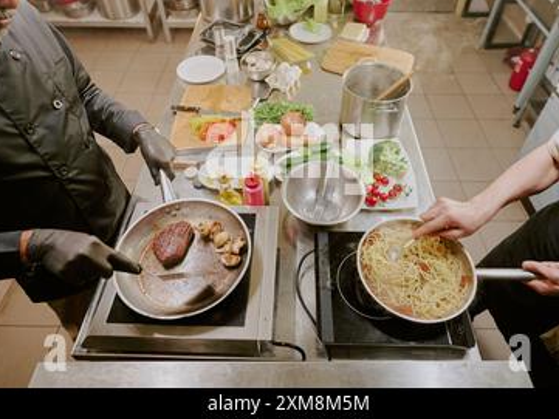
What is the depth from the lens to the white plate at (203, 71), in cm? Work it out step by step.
Opposite edges: (175, 70), (225, 70)
Physical size across the view ≈ 27.7 cm
Size in the image = 225 - 175 = 50 px
Focal length ≈ 400 px
Depth = focal length * physical size / size in the image = 400 * 27.7 / 50 = 221.6 cm
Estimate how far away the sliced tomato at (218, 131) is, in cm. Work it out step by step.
Opposite edges: (205, 133), (235, 133)
Physical size across the view ≈ 13.6 cm
Size in the image = 235 - 205 = 30 px
Depth = focal length * physical size / size in the image = 400 * 13.6 / 30 = 181.3 cm
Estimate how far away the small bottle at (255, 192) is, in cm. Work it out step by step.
Opposite edges: (252, 173), (254, 206)
Physical size across the view ≈ 11.7 cm
Size in the image = sqrt((254 - 252)^2 + (206 - 173)^2) = 33 px
Depth = focal length * physical size / size in the image = 400 * 11.7 / 33 = 141.8 cm
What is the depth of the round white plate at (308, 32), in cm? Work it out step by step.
Opposite edges: (288, 32), (332, 33)
Physical size across the view ≈ 27.6 cm
Size in the image = sqrt((332 - 288)^2 + (33 - 32)^2) = 44 px
Depth = focal length * physical size / size in the image = 400 * 27.6 / 44 = 250.9 cm
